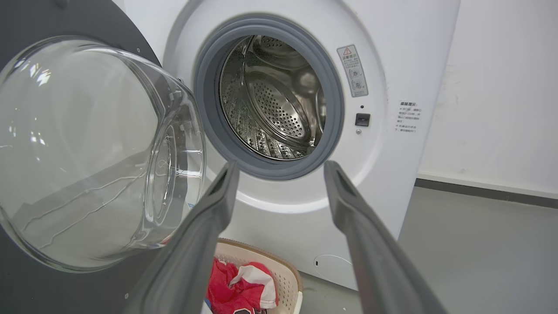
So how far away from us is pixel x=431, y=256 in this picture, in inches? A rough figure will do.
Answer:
26
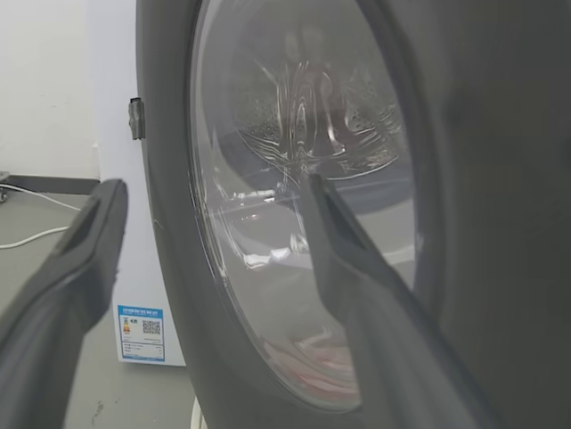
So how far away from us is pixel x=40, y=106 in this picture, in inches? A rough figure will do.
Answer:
41
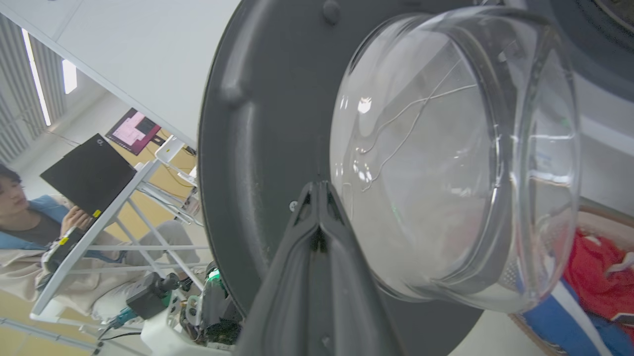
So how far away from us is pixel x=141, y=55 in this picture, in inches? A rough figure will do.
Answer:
22
